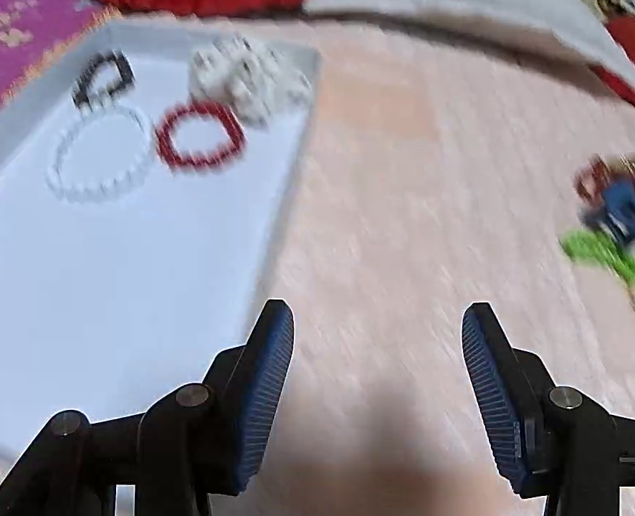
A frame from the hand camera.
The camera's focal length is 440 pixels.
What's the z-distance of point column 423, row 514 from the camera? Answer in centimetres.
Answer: roughly 16.8 centimetres
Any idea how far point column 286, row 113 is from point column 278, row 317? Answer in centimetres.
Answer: roughly 23.5 centimetres
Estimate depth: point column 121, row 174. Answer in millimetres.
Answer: roughly 251 millimetres
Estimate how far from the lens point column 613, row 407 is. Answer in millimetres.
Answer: roughly 206 millimetres
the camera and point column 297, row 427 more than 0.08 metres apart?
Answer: yep
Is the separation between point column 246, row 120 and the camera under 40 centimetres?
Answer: yep
